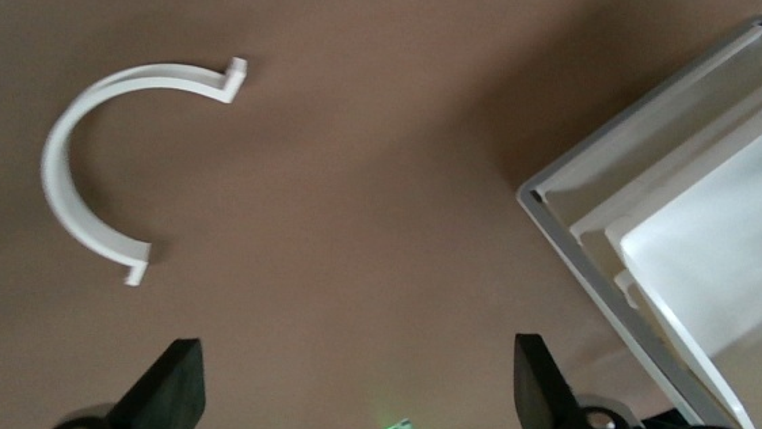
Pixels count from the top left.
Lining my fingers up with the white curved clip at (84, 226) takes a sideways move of 21.4cm left.
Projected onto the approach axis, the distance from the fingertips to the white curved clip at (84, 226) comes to 21.2cm.
